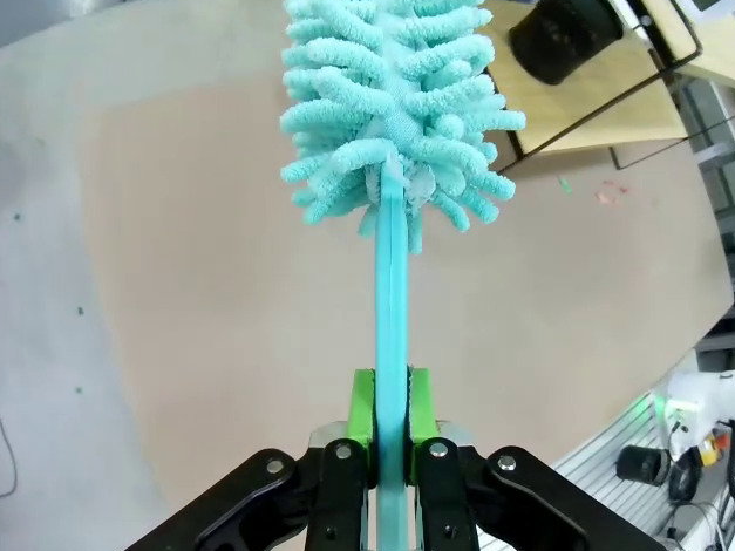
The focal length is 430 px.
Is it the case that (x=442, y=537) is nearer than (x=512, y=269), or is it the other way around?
(x=442, y=537)

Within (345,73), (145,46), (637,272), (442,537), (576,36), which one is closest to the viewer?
(442,537)

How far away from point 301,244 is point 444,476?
1.241ft

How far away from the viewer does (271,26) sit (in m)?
0.492

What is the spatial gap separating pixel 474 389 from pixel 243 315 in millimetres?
284

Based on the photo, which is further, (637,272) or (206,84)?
(637,272)

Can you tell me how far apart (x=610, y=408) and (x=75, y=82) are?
88.5 cm

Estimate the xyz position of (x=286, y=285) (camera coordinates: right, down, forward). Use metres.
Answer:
(-0.085, 0.010, 0.442)

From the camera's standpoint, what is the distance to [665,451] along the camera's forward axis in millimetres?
681

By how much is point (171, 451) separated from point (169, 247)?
0.690 ft

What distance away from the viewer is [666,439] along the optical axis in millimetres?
777

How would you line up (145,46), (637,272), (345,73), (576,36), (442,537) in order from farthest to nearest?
(637,272), (145,46), (576,36), (345,73), (442,537)

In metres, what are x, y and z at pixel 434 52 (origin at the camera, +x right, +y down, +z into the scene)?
(0.022, -0.073, 0.124)

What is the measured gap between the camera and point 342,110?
0.129 m

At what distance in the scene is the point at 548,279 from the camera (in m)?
0.558

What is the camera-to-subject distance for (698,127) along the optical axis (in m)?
2.514

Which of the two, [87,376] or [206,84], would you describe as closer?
[87,376]

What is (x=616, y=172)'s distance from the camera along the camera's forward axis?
65.7cm

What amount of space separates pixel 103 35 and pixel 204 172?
27.0cm

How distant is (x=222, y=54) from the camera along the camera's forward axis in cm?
46.7

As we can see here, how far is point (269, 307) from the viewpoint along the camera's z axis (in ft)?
1.418

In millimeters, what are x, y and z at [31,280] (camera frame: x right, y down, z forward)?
(-397, 5, 390)

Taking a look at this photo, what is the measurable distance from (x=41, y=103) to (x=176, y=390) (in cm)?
39.9
